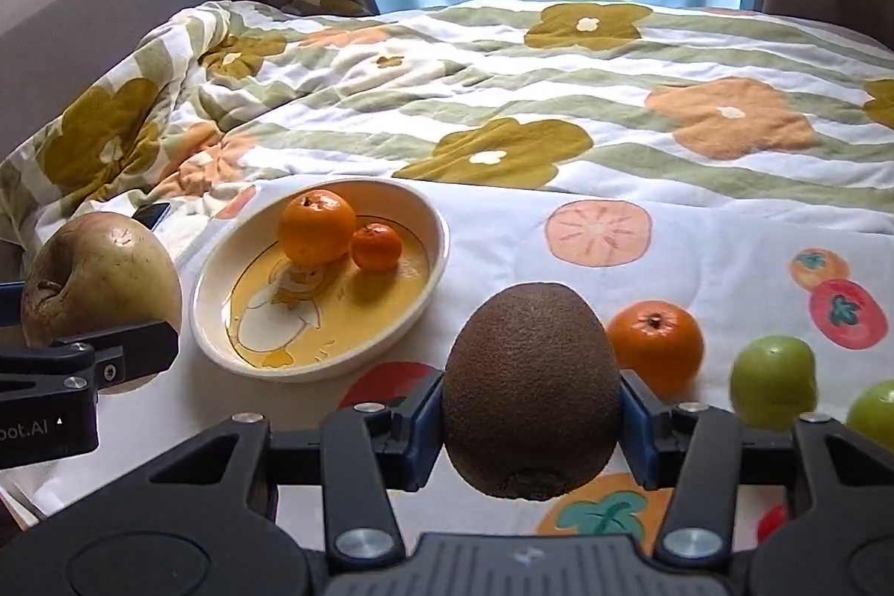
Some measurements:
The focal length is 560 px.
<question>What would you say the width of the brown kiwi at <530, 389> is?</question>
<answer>4.0 centimeters</answer>
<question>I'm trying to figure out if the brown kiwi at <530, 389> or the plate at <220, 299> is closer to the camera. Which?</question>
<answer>The brown kiwi</answer>
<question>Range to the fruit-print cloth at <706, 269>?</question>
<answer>37.9 centimeters</answer>
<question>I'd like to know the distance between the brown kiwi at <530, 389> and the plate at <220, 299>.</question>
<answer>34.9 centimeters</answer>
